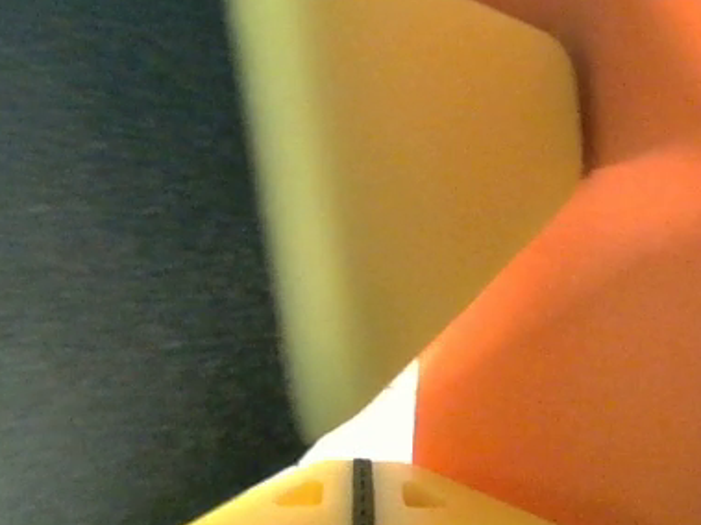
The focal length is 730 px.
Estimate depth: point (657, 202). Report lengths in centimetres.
Approximately 7 centimetres

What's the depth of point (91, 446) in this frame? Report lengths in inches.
Approximately 2 inches

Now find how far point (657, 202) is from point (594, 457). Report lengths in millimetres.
Approximately 30 millimetres

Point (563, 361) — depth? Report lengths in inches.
Approximately 3 inches

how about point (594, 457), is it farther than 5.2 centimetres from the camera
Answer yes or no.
Yes

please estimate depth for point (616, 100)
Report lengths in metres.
Approximately 0.07 metres

